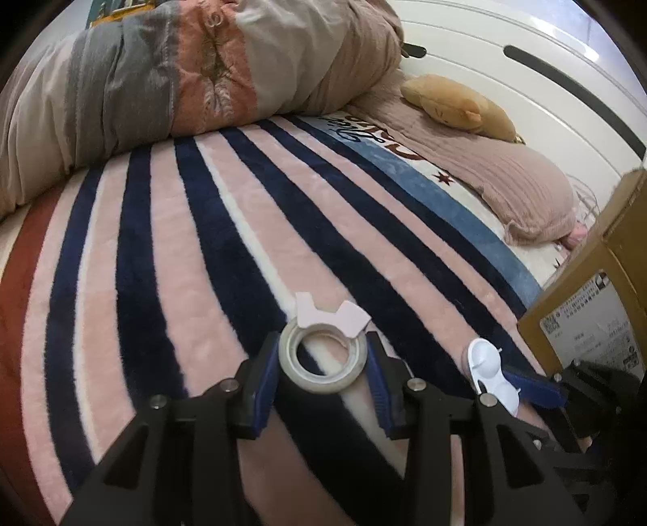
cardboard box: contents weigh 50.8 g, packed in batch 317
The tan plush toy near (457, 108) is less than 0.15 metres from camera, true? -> No
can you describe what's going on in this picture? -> a black gripper with blue tips reaches over a bed covered in a striped pink, navy and white sheet. there's bunched-up bedding at the upper left, a pink pillow with a tan cushiony thing near the white headboard, and a cardboard box on the right. a white ring-shaped piece sits by the jaws, and another small white piece is off to the right.
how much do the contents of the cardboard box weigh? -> the contents weigh 50.8 g.
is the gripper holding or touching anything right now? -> it looks like a white ring-shaped piece is between the two blue-tipped jaws, though it's hard to tell if they're actually gripping it.
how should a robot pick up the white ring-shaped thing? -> close the jaws gently on opposite sides of the ring and lift it slowly so it doesn't bend or slip.
